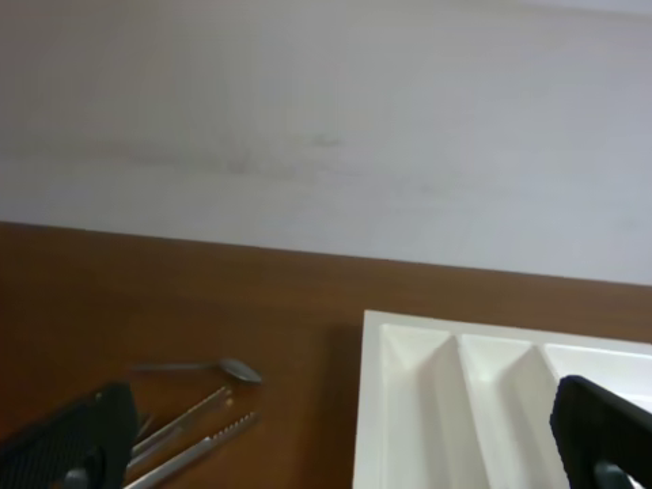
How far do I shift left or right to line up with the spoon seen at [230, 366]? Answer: 11.6 centimeters to the left
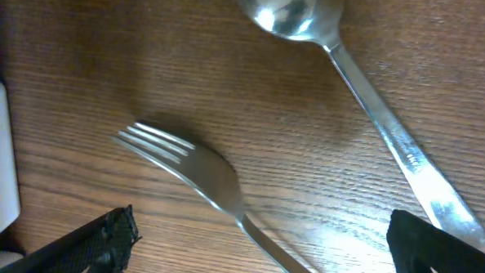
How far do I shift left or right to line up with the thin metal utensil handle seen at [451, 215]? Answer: 9.4 centimeters to the right
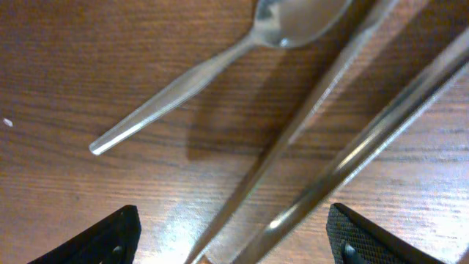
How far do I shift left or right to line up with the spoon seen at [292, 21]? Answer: 2.3 centimeters to the right
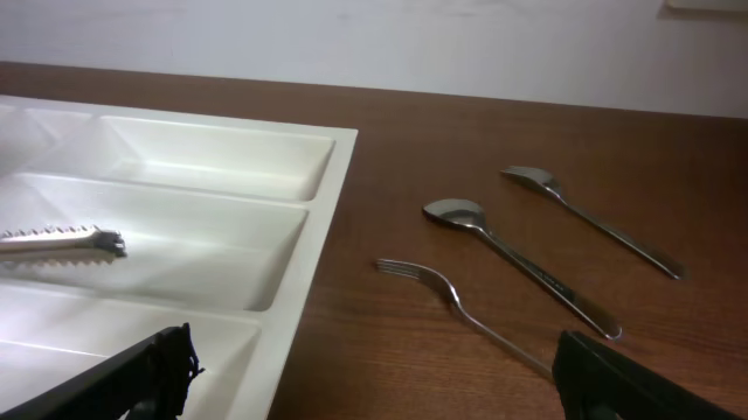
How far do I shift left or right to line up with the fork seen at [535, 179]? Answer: 17.2 centimeters to the right
